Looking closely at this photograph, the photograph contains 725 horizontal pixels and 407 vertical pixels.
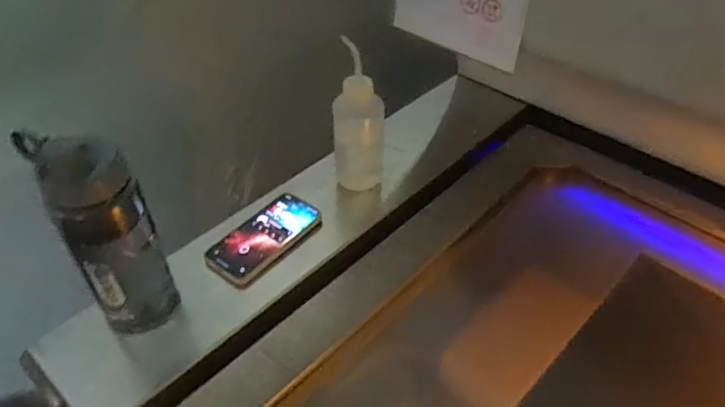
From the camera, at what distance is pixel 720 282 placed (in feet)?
3.331

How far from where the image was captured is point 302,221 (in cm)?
76.6

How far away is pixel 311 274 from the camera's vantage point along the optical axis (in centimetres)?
72.2

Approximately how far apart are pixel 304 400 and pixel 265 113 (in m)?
0.941

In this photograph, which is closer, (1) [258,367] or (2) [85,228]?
(2) [85,228]

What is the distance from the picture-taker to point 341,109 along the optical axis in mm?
751

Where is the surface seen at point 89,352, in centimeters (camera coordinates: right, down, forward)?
(-31.1, 17.0, 62.6)

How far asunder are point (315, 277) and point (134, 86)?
0.628 m

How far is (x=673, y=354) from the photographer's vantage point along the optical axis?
2.222ft

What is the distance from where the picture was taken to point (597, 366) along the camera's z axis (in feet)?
2.339

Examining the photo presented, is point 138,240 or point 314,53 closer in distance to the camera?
point 138,240

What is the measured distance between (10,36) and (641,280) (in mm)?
1011

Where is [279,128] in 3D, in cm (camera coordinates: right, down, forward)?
(-22.7, -20.4, 151.5)

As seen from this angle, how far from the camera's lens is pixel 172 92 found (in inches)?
45.81

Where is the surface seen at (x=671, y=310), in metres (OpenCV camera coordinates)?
(0.394, 0.137, 0.698)

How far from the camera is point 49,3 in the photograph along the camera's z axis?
91.5 centimetres

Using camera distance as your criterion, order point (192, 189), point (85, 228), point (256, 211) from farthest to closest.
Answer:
point (192, 189) → point (256, 211) → point (85, 228)

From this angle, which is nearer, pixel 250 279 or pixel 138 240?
pixel 138 240

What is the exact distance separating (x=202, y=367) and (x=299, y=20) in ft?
3.289

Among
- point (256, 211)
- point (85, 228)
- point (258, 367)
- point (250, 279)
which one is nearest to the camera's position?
point (85, 228)

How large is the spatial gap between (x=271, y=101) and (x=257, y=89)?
5.9 cm

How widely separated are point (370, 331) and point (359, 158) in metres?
0.241

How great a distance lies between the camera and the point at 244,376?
0.622 m
